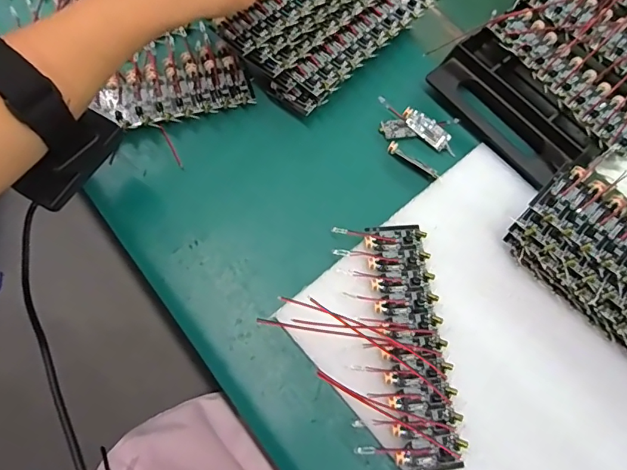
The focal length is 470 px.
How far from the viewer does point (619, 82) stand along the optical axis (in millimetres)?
372

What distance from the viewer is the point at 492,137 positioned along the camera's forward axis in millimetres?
383

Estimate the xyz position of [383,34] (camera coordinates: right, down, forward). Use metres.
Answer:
(0.062, -0.173, 0.398)

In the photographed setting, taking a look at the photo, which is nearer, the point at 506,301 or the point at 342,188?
the point at 506,301

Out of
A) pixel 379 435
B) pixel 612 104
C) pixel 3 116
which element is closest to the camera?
pixel 3 116

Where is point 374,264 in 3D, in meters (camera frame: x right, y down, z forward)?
(0.044, 0.021, 0.332)

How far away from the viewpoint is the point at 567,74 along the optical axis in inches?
14.65

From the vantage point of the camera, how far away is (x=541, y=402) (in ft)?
0.998

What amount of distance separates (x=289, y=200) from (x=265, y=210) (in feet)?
0.068

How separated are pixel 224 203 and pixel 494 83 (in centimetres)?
24.5

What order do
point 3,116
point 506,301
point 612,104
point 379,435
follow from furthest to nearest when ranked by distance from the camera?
point 612,104
point 506,301
point 379,435
point 3,116

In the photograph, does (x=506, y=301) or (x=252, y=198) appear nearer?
(x=506, y=301)

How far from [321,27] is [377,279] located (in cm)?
21.5

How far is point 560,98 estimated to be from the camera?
0.361m

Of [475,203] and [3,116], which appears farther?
[475,203]

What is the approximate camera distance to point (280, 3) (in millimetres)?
385

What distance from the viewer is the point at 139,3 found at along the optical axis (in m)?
0.281

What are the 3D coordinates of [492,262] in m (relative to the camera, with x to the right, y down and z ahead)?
(0.132, 0.020, 0.335)

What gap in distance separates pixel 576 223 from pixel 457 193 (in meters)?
0.086

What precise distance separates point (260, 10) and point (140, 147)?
0.147m

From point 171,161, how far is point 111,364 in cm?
72.9

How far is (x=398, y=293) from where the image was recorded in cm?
32.7

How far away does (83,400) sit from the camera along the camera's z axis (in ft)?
3.129
